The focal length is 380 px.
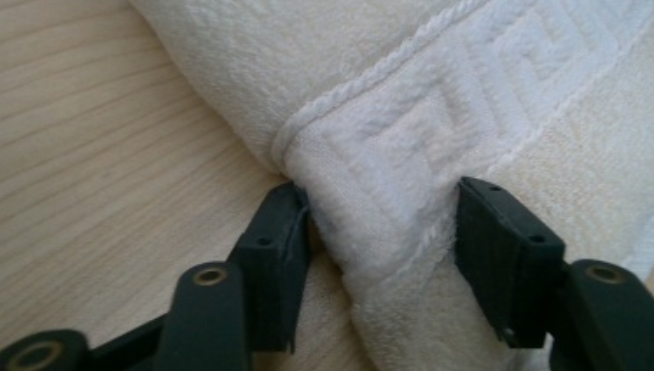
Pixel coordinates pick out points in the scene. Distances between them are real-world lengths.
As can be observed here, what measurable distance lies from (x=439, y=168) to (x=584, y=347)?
0.053 m

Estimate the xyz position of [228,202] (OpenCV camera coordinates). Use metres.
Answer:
(-0.029, 0.005, 0.114)

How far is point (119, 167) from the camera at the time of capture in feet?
0.370

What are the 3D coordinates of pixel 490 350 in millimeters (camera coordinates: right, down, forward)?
(37, 38, 84)

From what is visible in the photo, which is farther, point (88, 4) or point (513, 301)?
point (88, 4)

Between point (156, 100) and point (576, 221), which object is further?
point (156, 100)

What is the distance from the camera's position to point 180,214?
4.31 inches

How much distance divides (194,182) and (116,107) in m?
0.036

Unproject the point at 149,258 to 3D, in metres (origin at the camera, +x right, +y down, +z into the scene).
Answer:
(-0.047, 0.019, 0.103)

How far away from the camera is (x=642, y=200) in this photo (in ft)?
0.395

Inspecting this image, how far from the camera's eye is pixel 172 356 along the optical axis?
51mm

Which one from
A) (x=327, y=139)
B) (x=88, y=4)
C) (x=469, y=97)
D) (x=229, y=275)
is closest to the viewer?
(x=229, y=275)

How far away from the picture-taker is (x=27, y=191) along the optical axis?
10.5 cm

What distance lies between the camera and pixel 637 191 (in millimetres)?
121

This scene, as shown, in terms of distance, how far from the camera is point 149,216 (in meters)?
0.108

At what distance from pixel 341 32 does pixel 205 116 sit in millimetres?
52

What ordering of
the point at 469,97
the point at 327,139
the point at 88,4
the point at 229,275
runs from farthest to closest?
the point at 88,4 → the point at 469,97 → the point at 327,139 → the point at 229,275

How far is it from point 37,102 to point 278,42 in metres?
0.078

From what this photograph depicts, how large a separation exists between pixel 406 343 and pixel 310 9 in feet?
0.294

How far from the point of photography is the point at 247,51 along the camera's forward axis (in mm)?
96

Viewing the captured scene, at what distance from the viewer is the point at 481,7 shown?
13.0 cm

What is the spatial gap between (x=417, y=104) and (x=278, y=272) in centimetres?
6.2
